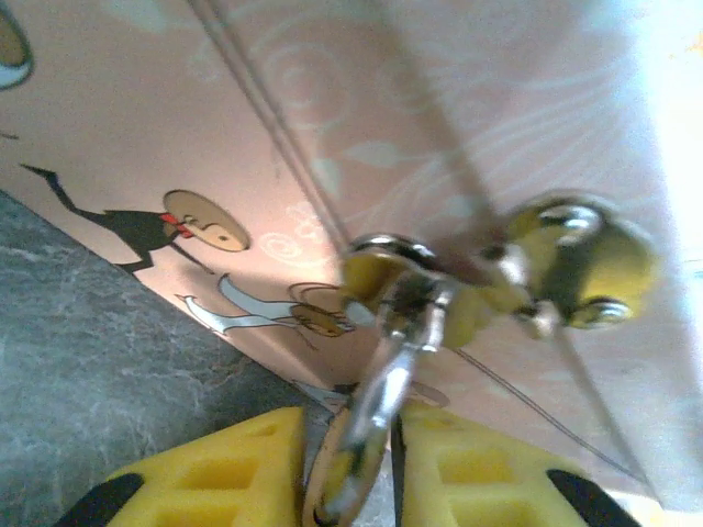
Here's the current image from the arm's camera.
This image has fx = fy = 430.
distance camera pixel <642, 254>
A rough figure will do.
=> Approximately 0.05 meters
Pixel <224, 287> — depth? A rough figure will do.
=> Approximately 0.08 meters
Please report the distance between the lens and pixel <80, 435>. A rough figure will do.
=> Approximately 0.07 meters
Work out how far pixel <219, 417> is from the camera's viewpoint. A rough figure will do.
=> Approximately 0.09 meters
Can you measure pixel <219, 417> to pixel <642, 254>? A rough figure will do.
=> Approximately 0.08 meters
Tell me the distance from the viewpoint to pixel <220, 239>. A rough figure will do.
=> Approximately 0.06 meters
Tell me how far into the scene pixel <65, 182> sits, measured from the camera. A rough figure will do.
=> Approximately 0.06 meters
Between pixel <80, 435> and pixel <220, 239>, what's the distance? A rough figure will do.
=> Approximately 0.04 meters
